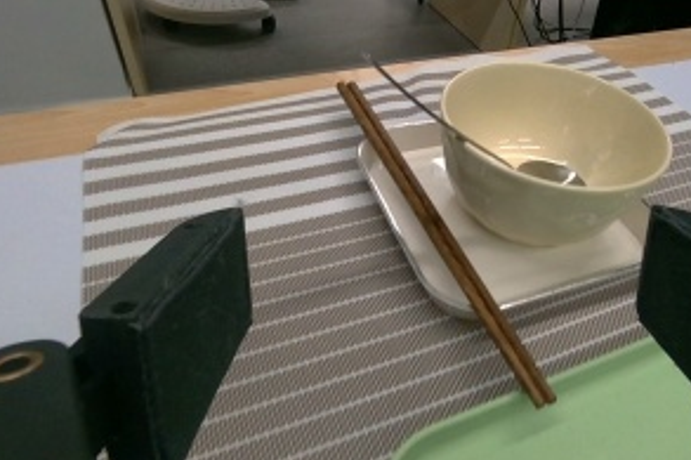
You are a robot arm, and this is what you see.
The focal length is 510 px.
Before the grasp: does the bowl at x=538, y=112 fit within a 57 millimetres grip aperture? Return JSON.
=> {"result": false}
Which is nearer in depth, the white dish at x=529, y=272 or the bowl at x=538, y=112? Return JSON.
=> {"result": "white dish"}
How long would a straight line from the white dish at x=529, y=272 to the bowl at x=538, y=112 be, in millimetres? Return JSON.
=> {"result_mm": 104}
